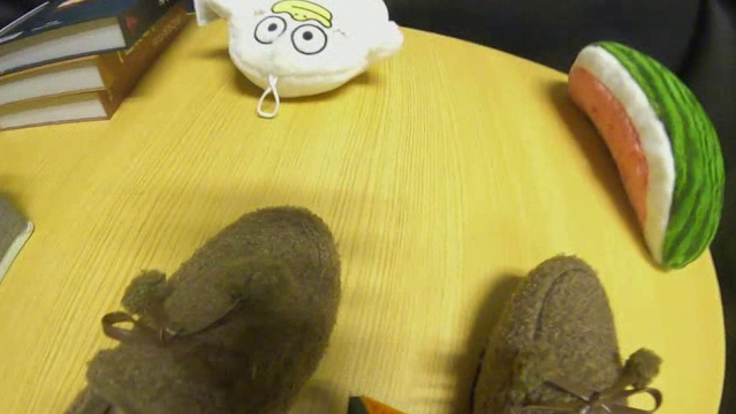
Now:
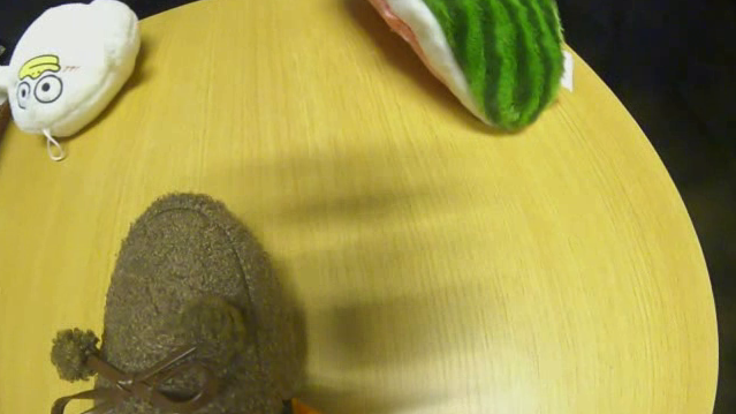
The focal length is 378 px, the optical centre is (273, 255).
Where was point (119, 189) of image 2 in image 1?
[361, 185]
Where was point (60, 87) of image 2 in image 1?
[323, 43]
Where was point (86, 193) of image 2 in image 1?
[311, 170]
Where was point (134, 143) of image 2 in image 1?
[375, 143]
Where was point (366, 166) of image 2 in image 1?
[591, 262]
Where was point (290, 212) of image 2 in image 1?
hidden
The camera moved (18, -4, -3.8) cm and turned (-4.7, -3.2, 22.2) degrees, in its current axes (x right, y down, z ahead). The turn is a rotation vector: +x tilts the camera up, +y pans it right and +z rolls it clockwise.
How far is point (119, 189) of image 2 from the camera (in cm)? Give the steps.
In image 1: (361, 185)
Lens distortion: too large to triangulate
Estimated depth ≈ 29.9 cm
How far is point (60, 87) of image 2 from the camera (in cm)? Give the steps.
In image 1: (323, 43)
Lens distortion: too large to triangulate
Estimated depth ≈ 29.2 cm
